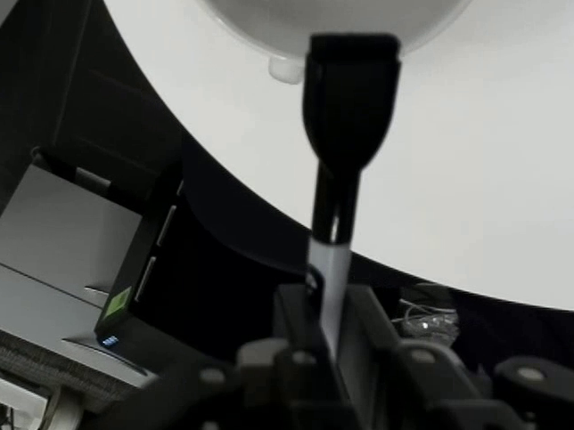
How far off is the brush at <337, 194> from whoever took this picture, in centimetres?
15.8cm
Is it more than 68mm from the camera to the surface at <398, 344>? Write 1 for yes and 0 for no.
1
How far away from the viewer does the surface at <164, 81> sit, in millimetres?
442mm
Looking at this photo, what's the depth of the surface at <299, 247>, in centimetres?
105.2cm
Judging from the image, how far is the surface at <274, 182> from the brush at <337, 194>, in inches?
13.4in
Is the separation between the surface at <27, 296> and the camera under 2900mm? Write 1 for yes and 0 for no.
1
